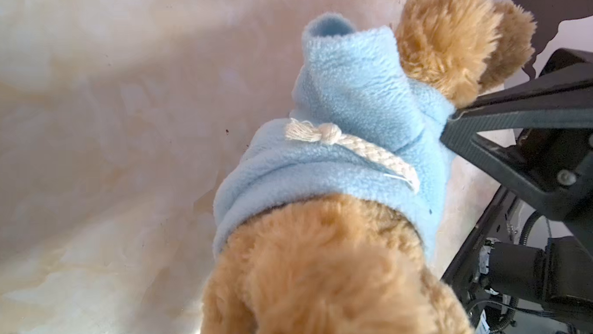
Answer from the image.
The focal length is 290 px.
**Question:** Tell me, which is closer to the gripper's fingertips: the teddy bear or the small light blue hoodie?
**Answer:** the teddy bear

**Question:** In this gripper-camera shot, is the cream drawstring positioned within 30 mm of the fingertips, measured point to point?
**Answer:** nope

